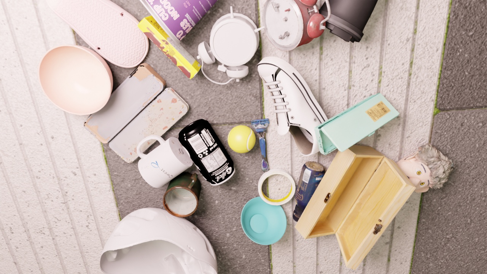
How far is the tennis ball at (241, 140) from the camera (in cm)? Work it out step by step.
Edges: (227, 139), (255, 139)
Physical size across the line of sight ≈ 6.7 cm
Size in the image = 255 - 227 = 28 px
Focal length ≈ 350 px
Distance = focal length × physical size / size in the image = 350 × 6.7 / 28 = 83.8 cm
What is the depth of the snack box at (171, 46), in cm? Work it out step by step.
Edges: (142, 19), (197, 73)
Physical size across the line of sight ≈ 16.2 cm
Size in the image = √((197 - 142)² + (73 - 19)²) = 77 px
Distance = focal length × physical size / size in the image = 350 × 16.2 / 77 = 73.6 cm
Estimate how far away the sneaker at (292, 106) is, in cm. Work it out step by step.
Edges: (262, 58), (318, 151)
Physical size across the line of sight ≈ 23.4 cm
Size in the image = √((318 - 262)² + (151 - 58)²) = 109 px
Distance = focal length × physical size / size in the image = 350 × 23.4 / 109 = 75.1 cm
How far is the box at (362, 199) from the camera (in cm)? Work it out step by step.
Edges: (369, 146), (306, 238)
Physical size across the line of sight ≈ 26.5 cm
Size in the image = √((369 - 306)² + (238 - 146)²) = 112 px
Distance = focal length × physical size / size in the image = 350 × 26.5 / 112 = 82.8 cm
